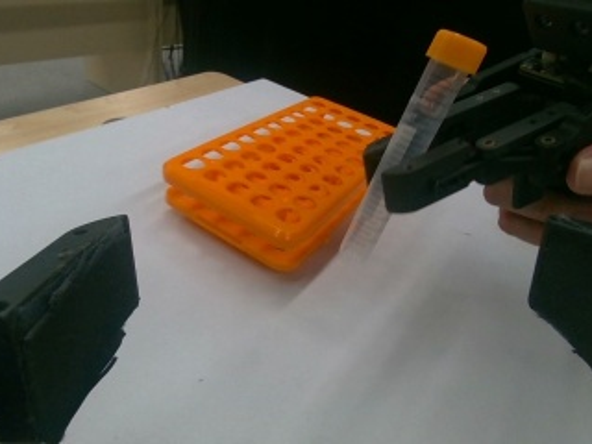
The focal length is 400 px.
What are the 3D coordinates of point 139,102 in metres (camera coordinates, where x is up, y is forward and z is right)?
(0.160, 0.532, -0.209)

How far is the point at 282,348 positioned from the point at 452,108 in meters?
0.17

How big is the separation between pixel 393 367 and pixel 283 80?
126.2 centimetres

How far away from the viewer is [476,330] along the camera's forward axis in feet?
0.96

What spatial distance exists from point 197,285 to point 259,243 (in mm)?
53

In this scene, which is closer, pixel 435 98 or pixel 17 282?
pixel 17 282

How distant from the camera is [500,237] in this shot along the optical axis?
39.1cm

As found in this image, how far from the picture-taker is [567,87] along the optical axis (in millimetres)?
185

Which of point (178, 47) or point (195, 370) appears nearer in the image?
point (195, 370)

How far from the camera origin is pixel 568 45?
0.19 m

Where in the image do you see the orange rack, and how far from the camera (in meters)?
(269, 185), 0.304 meters

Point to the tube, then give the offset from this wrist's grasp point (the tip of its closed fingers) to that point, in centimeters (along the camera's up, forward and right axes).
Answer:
[417, 130], offset (4.1, 6.0, 4.3)

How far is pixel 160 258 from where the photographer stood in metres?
0.29

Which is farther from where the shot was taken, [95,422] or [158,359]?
[158,359]

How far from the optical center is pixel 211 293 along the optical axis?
275mm

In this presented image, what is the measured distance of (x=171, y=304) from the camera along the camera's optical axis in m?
0.26

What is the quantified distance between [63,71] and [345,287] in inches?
95.59

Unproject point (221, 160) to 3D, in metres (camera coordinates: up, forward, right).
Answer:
(0.050, 0.322, -0.060)

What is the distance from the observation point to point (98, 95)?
1974 millimetres
